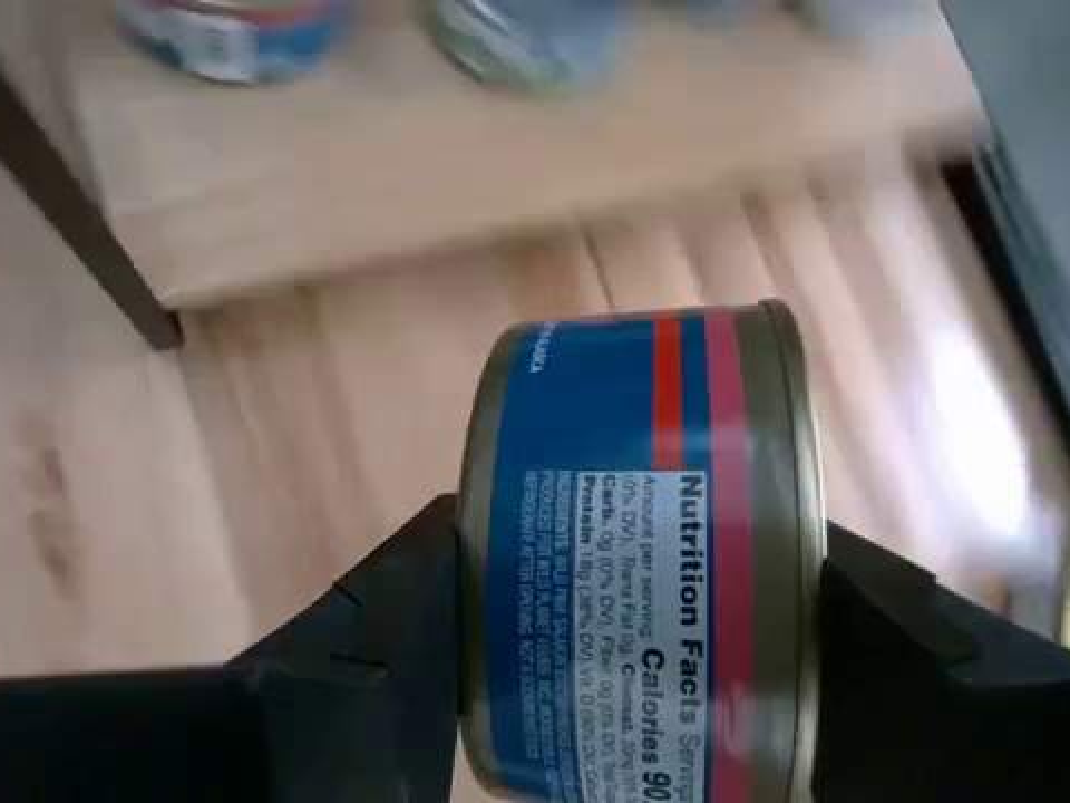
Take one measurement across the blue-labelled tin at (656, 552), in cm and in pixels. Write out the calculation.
Actual span ~ 4.2 cm
Edges: (460, 552), (823, 552)
Span in pixels = 823 - 460 = 363 px
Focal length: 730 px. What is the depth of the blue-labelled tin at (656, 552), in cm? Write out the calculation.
Distance from the camera = focal length * actual span / span in pixels = 730 * 4.2 / 363 = 8.4 cm
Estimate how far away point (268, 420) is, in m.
0.273
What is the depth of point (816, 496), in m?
0.083
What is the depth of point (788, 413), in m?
0.087
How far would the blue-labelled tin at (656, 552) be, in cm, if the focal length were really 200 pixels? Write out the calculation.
Distance from the camera = focal length * actual span / span in pixels = 200 * 4.2 / 363 = 2.3 cm
